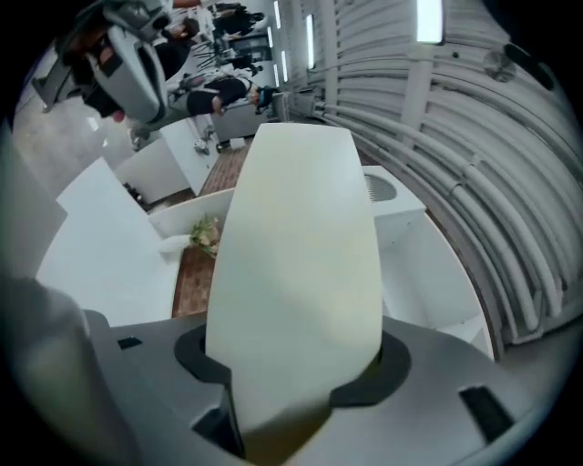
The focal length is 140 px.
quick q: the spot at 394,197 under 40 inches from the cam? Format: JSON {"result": true}
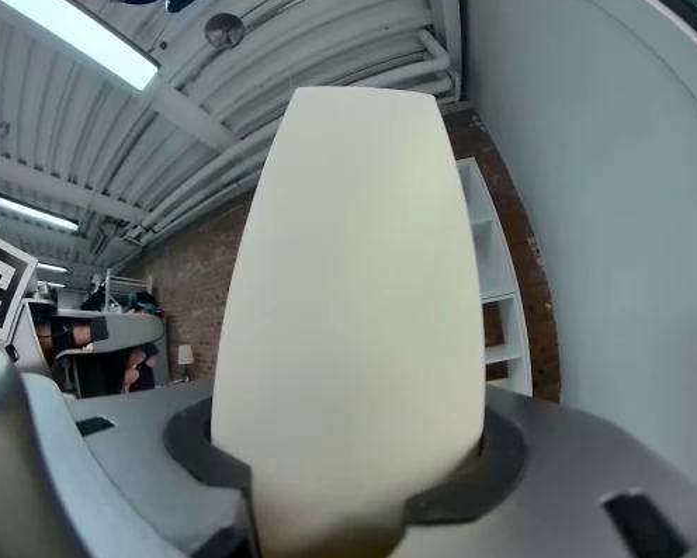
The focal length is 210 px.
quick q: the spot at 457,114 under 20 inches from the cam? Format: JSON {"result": false}
